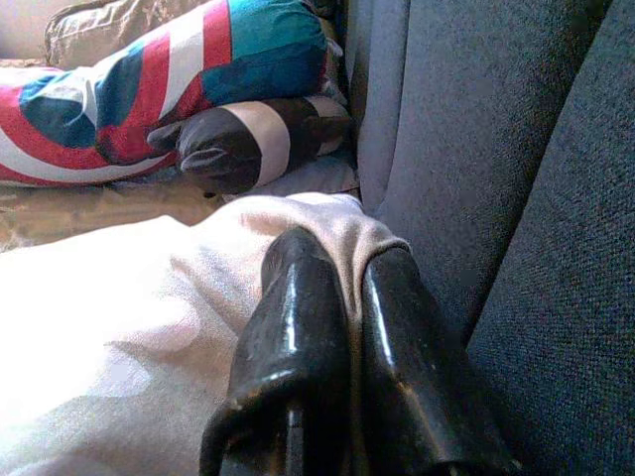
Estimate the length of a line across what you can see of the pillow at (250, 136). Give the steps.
Physical size ~ 13.2 cm
Endpoints: (240, 103), (266, 182)
Size in the image = sqrt((266 - 240)**2 + (182 - 103)**2) = 83 px
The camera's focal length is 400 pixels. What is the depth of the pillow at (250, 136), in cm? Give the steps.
Depth = focal length * physical size / size in the image = 400 * 13.2 / 83 = 63.6 cm
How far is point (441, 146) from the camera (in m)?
0.245
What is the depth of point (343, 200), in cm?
12.5
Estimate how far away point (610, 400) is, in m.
0.107
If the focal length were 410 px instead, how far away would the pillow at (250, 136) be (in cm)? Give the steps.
Depth = focal length * physical size / size in the image = 410 * 13.2 / 83 = 65.2 cm
